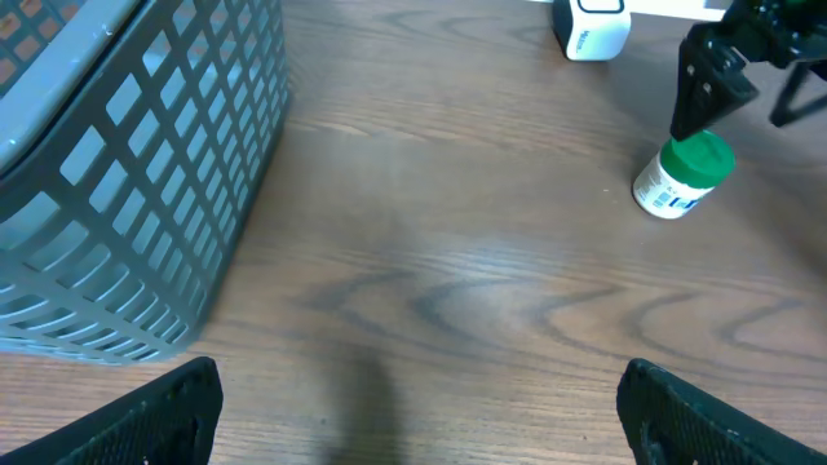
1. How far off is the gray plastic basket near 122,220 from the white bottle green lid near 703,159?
Just about 50 centimeters.
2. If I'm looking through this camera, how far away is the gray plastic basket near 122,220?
Around 22 centimeters.
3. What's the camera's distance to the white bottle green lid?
Depth: 42 centimeters.
